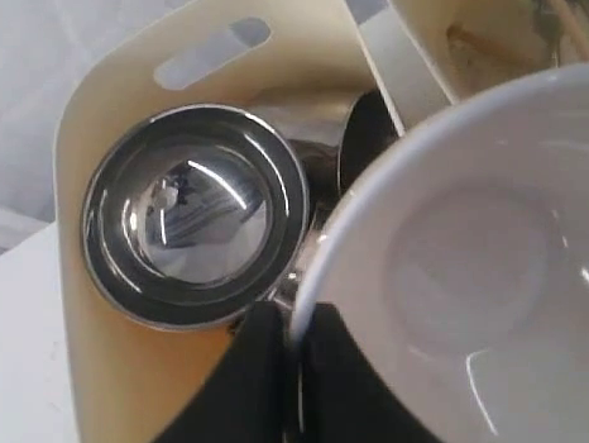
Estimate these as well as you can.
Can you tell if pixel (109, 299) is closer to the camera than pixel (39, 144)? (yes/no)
yes

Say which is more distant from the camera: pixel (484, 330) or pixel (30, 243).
pixel (30, 243)

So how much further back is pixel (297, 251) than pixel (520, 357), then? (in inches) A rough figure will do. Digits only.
6

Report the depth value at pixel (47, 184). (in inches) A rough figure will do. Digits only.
23

